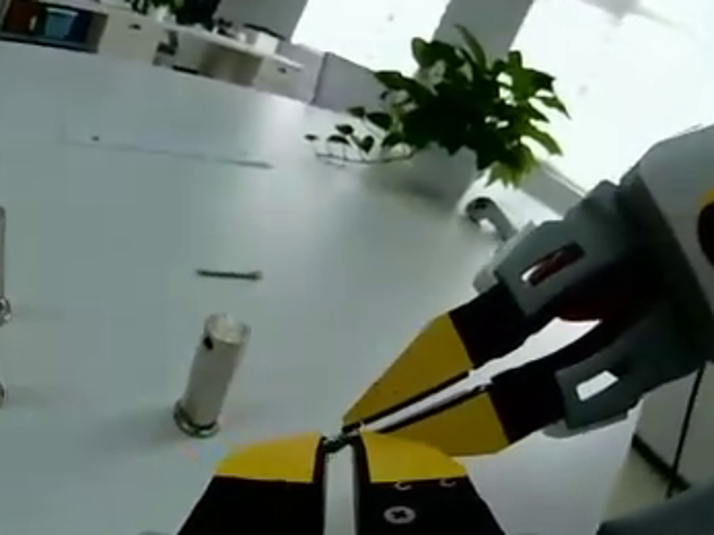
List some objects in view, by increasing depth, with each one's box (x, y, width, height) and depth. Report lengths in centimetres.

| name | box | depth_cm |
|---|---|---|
| silver metal cylinder | [173, 315, 76, 121] | 17.2 |
| green potted plant | [307, 27, 261, 175] | 80.5 |

